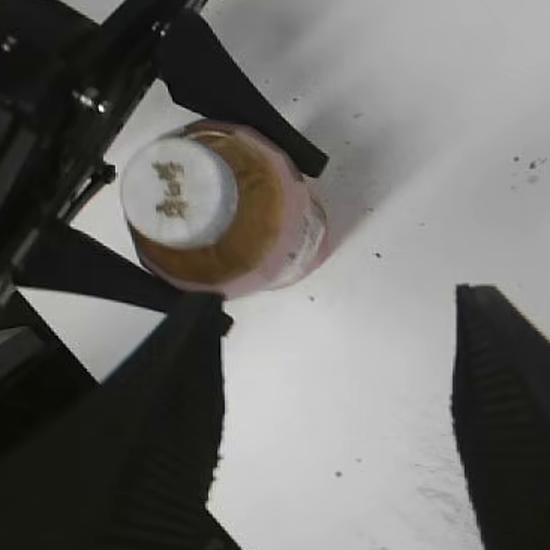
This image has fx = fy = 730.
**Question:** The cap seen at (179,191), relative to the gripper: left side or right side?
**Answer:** For alignment with the cap seen at (179,191), the direction of travel is left.

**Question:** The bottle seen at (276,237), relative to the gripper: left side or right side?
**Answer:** For alignment with the bottle seen at (276,237), the direction of travel is left.

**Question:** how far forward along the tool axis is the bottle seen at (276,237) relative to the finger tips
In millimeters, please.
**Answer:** For the fingertips to be even with the bottle seen at (276,237), the arm must advance 103 mm.

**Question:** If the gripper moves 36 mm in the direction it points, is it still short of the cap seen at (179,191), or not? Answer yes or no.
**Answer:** yes

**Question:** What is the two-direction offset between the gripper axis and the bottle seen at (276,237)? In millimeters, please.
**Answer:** To center the bottle seen at (276,237) on the tool axis, the gripper moves 18 mm left and 34 mm down.

